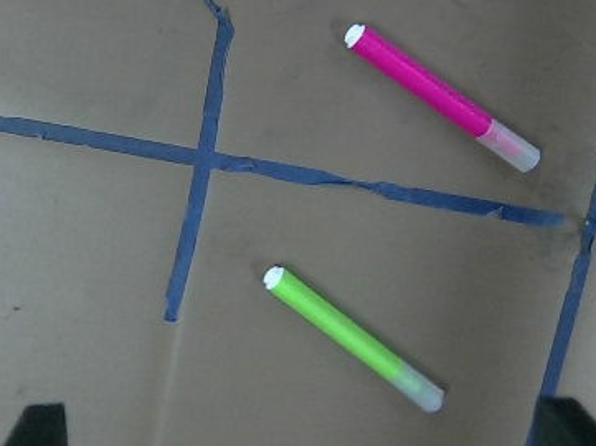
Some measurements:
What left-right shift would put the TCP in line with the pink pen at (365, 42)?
Roughly 5.9 cm right.
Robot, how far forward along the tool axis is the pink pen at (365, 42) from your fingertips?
The pink pen at (365, 42): 28.1 cm.
